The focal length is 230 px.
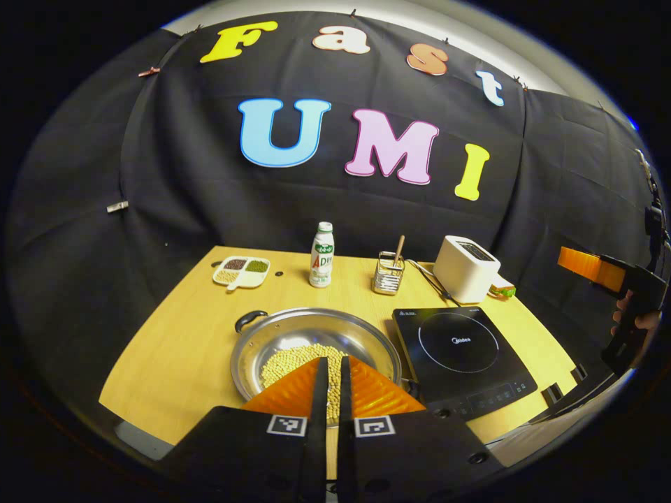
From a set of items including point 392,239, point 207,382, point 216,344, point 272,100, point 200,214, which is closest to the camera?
point 207,382

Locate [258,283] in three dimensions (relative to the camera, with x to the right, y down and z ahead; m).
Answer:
(-0.214, 0.103, 0.594)

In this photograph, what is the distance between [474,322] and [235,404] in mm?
547

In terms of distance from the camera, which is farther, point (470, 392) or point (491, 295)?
point (491, 295)

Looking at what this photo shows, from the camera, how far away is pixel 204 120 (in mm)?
590

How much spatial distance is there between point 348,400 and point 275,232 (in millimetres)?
811

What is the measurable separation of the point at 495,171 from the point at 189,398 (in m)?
1.358

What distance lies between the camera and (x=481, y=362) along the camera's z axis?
1.049ft

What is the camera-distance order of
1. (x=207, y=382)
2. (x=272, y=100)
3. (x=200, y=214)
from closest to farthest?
(x=207, y=382)
(x=272, y=100)
(x=200, y=214)

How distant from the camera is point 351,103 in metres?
0.637

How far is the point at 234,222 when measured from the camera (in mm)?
793

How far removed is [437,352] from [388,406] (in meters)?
0.353

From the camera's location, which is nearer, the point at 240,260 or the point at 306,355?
the point at 306,355

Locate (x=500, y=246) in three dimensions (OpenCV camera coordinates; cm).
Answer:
(87.2, -3.7, 95.4)

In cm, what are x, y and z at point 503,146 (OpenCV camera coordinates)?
(81.3, -58.7, 73.6)

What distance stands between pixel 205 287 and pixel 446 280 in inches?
29.44

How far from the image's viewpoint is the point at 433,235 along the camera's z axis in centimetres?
92.8

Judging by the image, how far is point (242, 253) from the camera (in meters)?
0.782

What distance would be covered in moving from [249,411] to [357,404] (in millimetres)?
52

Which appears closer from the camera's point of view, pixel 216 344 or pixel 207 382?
pixel 207 382

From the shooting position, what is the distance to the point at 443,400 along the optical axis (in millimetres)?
252

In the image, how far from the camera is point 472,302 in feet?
1.912

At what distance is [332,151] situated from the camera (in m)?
0.729
